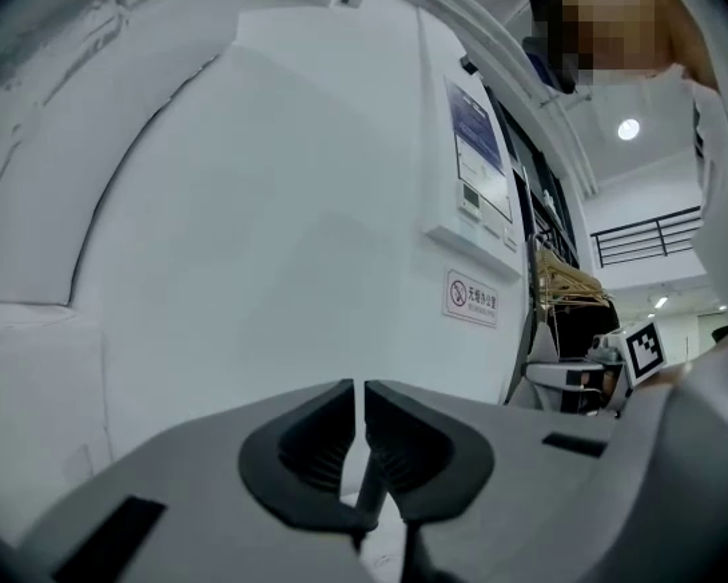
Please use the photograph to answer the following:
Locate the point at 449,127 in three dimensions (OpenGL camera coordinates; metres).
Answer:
(0.274, 0.514, -0.501)

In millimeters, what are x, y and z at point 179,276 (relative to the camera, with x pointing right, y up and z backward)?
(-249, 19, -214)

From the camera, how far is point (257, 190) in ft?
0.904

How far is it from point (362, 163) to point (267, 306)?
0.339 meters

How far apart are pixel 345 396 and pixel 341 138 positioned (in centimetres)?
46.2

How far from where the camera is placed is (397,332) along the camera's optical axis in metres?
0.381

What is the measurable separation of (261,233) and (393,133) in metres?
0.430

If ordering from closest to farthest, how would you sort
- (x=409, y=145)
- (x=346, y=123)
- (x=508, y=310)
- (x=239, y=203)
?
(x=239, y=203), (x=346, y=123), (x=409, y=145), (x=508, y=310)

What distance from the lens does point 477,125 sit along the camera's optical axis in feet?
1.995

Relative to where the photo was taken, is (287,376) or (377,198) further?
(377,198)

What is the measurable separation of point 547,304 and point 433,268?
51.4 centimetres

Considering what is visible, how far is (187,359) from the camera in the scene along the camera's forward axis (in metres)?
0.210

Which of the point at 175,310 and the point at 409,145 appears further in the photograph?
the point at 409,145

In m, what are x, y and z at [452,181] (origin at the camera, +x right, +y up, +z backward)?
(0.226, 0.280, -0.452)

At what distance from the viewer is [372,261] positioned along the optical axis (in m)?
0.368

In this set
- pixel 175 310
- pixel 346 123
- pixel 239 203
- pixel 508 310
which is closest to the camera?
pixel 175 310

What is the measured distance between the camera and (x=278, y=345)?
0.276m

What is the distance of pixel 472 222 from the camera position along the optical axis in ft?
1.527

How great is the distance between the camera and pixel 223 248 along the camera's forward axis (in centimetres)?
24.7

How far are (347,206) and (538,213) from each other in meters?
2.665

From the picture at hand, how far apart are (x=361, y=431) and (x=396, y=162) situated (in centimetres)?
57.2

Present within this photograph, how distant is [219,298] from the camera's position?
0.241 metres

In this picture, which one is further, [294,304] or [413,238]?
[413,238]
